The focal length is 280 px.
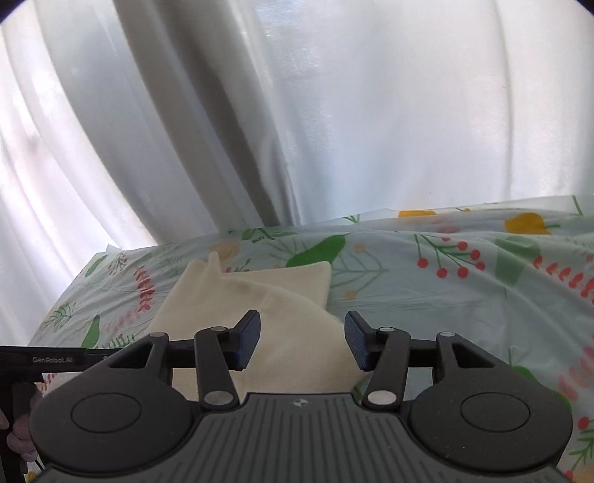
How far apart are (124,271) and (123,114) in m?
0.301

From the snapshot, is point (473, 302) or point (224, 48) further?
point (224, 48)

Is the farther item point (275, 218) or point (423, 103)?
point (275, 218)

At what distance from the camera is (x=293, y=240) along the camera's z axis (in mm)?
367

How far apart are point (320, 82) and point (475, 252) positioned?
10.33 inches

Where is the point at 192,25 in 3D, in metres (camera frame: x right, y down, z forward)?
(-0.139, -0.290, 0.245)

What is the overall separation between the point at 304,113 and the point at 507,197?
1.044 feet

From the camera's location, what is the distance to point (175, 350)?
0.085 meters

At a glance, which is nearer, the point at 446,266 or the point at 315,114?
the point at 446,266

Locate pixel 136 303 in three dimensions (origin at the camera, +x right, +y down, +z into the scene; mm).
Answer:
(-271, 85, 393)

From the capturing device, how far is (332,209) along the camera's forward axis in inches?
16.56

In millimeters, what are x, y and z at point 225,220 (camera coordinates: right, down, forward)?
(-127, -54, 457)

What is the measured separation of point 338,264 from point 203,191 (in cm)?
24.9

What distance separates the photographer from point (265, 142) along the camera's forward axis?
1.190ft

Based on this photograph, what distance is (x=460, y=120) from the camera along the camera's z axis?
27.6 cm

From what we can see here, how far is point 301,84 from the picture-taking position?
0.293 metres

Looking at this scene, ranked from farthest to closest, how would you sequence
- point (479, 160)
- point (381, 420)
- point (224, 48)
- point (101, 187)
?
point (101, 187)
point (479, 160)
point (224, 48)
point (381, 420)

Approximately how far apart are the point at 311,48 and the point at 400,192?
9.18 inches

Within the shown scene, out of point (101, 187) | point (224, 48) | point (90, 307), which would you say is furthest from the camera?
point (101, 187)

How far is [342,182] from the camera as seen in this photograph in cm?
38.6

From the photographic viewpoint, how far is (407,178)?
0.362 m

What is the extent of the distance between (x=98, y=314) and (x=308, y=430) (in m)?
0.530

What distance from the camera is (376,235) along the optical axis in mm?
327
